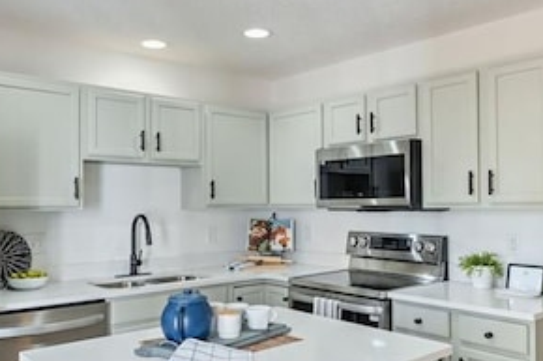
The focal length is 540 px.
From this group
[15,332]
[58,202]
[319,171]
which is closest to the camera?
[15,332]

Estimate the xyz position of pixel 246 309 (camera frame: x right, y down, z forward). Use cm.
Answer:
(-10, 50, 204)

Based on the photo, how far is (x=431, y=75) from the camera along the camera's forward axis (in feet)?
11.1

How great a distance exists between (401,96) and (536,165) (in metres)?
0.95

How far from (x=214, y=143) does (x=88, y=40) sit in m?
1.09

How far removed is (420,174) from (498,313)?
1.05m

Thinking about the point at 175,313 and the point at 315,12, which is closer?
the point at 175,313

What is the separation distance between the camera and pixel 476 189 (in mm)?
3024

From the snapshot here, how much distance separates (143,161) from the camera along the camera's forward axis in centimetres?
364

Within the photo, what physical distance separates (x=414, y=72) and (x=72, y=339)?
8.85 feet

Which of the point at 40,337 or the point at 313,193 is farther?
the point at 313,193

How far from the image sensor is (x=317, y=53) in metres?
3.90

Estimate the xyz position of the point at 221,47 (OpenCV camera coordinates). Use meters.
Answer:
(-0.34, -0.91, 3.73)

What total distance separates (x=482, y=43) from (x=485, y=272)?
137 cm

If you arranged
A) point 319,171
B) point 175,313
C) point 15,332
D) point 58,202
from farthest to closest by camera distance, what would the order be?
point 319,171
point 58,202
point 15,332
point 175,313

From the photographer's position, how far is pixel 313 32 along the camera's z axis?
3416 millimetres

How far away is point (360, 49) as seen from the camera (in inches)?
149

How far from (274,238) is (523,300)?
7.07ft

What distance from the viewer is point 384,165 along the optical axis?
11.2 ft

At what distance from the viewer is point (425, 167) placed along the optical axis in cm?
328

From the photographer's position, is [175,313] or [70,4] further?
[70,4]

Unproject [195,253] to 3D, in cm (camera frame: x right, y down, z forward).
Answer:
(-60, 58, 422)

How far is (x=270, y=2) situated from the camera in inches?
114
